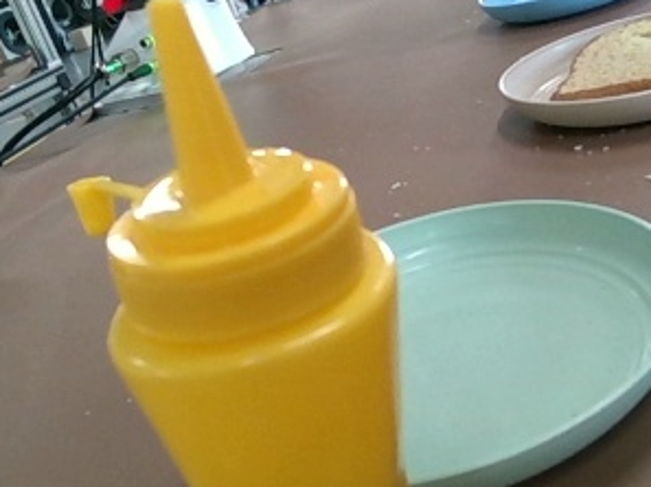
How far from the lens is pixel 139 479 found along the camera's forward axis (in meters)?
0.346

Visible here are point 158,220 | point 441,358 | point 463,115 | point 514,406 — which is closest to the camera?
point 158,220

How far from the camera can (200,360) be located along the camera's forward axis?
105 millimetres

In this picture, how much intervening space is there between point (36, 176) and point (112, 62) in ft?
0.946

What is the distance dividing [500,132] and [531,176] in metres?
0.099

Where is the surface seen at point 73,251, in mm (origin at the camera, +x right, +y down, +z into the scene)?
(-187, 6, 650)

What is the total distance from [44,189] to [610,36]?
553 mm

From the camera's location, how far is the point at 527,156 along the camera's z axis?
0.529 metres

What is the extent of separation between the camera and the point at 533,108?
545 mm

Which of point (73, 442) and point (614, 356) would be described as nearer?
point (614, 356)

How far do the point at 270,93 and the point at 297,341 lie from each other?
2.825 feet

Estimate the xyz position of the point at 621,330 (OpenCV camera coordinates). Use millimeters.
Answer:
(111, 32, 310)

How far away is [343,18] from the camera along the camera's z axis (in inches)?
49.73

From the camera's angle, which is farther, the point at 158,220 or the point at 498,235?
the point at 498,235

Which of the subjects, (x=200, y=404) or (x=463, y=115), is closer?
(x=200, y=404)

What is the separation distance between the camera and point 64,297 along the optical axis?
0.566 meters

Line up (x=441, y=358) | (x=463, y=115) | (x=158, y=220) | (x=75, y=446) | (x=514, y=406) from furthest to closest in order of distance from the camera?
(x=463, y=115) > (x=75, y=446) > (x=441, y=358) > (x=514, y=406) > (x=158, y=220)

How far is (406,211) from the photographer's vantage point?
1.682 feet

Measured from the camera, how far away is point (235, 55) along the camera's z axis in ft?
3.801

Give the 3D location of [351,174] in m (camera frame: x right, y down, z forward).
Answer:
(0.020, -0.049, 0.605)

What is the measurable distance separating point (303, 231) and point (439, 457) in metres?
0.195

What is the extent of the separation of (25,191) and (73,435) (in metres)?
0.532

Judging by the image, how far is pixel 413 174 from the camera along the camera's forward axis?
0.565m
